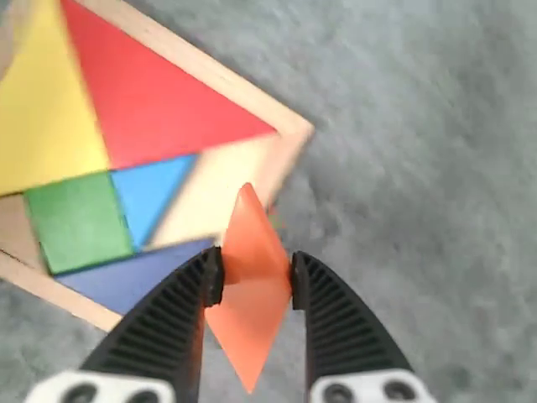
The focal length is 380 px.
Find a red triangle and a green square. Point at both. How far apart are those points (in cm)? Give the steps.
Red triangle: pixel (157, 113), depth ~ 15.3 cm
Green square: pixel (75, 213), depth ~ 15.6 cm
Difference in the image plane ~ 5.3 cm
Depth difference = 15.6 - 15.3 = 0.3 cm
Distance = sqrt(difference in the image plane**2 + depth difference**2) = sqrt(5.3**2 + 0.3**2) = 5.3 cm
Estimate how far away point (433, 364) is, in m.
0.184
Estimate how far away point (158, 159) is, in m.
0.156
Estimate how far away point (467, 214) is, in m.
0.177
